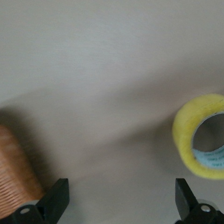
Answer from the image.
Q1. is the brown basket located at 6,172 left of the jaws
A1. Yes

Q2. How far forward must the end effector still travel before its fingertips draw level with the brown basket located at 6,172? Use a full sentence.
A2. The approach depth from the fingertips to the brown basket located at 6,172 is about 5 cm.

